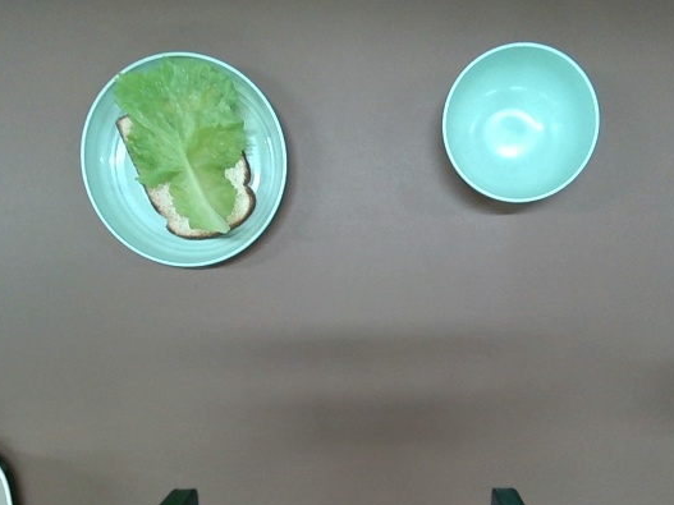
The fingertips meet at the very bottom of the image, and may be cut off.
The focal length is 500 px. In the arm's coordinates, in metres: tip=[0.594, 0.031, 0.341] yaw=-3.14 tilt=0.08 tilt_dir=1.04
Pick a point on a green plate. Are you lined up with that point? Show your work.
Green plate: at (119, 198)
Where the gripper would land: (380, 321)
Offset right in the image: about -0.256 m
Offset up in the image: about 0.127 m
Image right, in the arm's axes = (cos(yaw), sin(yaw)) = (cos(-3.14), sin(-3.14)) = (-1.000, -0.002)
Image up, in the arm's axes = (-sin(yaw), cos(yaw)) = (0.002, -1.000)
Move = offset right * image right + offset up * image up = -0.256 * (-1.000, -0.002) + 0.127 * (0.002, -1.000) = (0.256, -0.126) m
Target = tip + move = (0.594, 0.031) + (0.256, -0.126) = (0.850, -0.095) m
Length of the move = sqrt(0.256^2 + (-0.126)^2) = 0.285 m
Lined up (within 0.02 m)? 0.285 >= 0.02, so no
